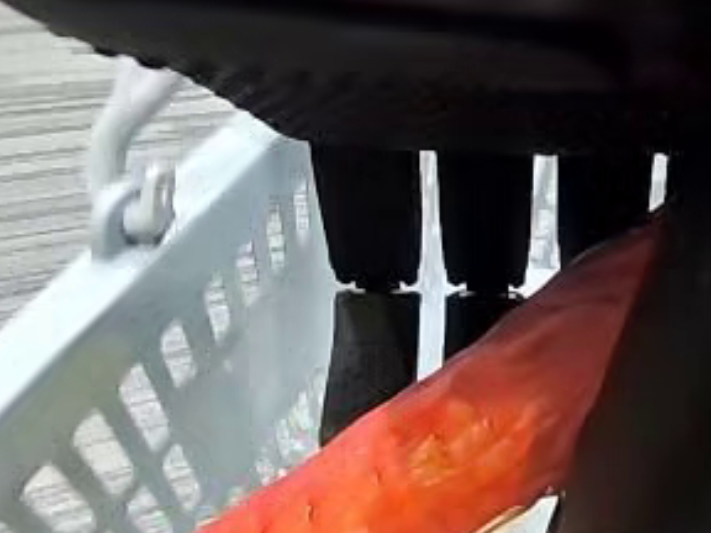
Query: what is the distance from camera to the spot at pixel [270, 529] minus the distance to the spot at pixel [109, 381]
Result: roughly -11.3 centimetres
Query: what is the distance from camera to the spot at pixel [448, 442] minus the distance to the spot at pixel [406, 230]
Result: roughly -5.0 centimetres
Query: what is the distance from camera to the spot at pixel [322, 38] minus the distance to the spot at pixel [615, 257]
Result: roughly -3.1 centimetres
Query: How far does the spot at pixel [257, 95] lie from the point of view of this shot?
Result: roughly 8.0 centimetres
